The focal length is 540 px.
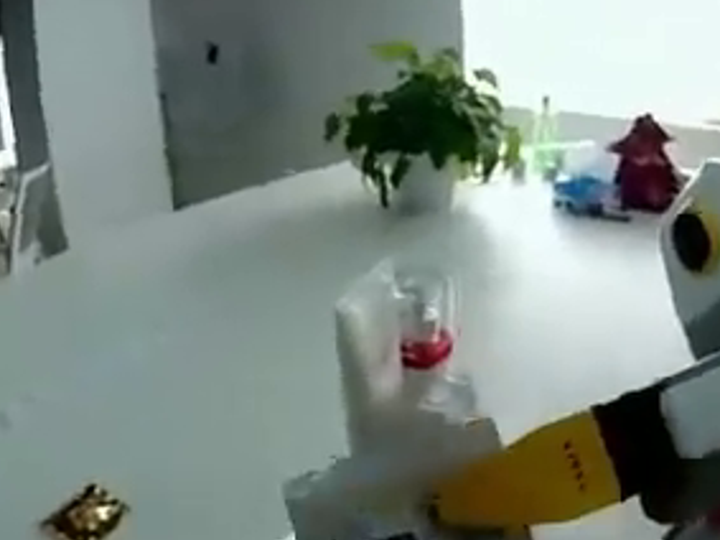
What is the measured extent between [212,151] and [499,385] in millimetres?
3444

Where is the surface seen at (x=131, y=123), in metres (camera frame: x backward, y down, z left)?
(-2.796, -0.857, 1.299)

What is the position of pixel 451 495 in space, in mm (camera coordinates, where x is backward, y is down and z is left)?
(-137, 62, -25)

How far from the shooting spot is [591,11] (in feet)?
6.82

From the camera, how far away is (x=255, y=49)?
3148 millimetres

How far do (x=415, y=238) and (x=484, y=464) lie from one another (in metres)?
0.81

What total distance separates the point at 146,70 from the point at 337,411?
292.8 cm

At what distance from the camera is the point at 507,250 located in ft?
2.82

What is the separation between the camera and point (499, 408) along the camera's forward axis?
18.23 inches

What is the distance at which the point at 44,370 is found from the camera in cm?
58.8

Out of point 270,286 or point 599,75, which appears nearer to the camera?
point 270,286

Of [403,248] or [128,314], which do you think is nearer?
[128,314]

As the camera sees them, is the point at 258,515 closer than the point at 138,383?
Yes

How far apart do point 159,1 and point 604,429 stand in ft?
13.97

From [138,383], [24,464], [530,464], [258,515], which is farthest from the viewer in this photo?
[138,383]

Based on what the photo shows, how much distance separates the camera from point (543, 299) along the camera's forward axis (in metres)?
0.67

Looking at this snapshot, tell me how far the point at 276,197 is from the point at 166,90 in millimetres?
2799

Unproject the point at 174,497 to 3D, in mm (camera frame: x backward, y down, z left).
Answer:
(-379, 175, 150)

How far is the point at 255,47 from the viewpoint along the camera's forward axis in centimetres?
313.8

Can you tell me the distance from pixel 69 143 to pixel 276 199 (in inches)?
74.47

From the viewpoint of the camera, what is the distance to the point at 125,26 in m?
2.62

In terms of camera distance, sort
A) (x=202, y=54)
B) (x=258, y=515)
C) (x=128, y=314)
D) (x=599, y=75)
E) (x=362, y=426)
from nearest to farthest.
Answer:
(x=362, y=426)
(x=258, y=515)
(x=128, y=314)
(x=599, y=75)
(x=202, y=54)

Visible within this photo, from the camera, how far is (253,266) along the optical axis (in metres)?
0.86
